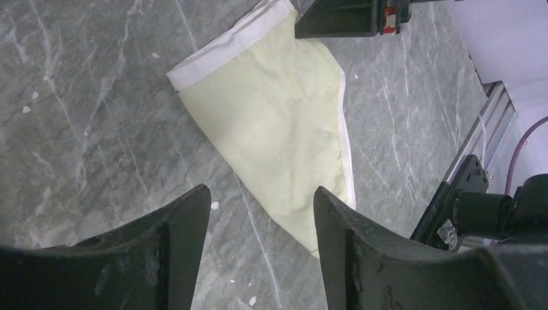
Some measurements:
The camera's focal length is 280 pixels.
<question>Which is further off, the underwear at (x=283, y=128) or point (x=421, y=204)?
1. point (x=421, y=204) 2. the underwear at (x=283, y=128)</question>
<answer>1</answer>
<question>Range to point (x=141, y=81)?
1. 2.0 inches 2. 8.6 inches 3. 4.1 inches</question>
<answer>2</answer>
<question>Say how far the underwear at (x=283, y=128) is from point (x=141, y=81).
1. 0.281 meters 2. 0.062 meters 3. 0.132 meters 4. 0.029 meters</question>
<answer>3</answer>
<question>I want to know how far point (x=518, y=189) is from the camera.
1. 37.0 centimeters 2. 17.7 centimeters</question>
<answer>1</answer>
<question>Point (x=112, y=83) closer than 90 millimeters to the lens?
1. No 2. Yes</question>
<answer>1</answer>
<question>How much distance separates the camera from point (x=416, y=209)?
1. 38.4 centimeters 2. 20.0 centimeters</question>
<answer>1</answer>
